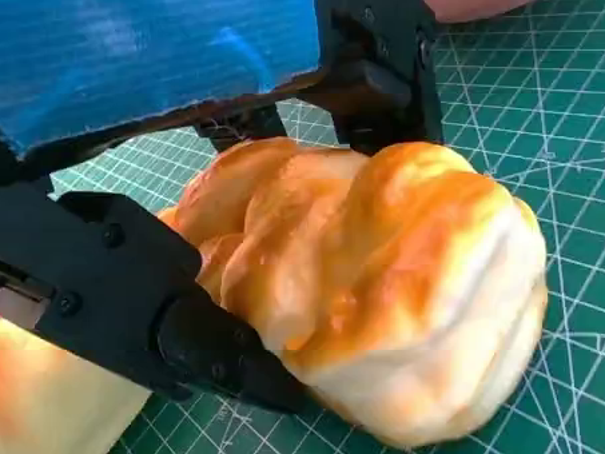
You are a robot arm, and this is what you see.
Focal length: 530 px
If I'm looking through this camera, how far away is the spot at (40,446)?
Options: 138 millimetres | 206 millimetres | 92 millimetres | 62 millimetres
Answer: 138 millimetres
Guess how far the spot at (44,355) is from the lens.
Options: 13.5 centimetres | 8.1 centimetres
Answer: 13.5 centimetres
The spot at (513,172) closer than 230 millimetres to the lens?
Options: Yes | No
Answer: Yes
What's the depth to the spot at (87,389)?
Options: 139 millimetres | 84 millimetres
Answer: 139 millimetres
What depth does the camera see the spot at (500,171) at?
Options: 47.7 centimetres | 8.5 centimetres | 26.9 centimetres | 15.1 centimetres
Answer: 15.1 centimetres
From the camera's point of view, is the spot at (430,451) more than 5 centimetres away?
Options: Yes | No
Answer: Yes
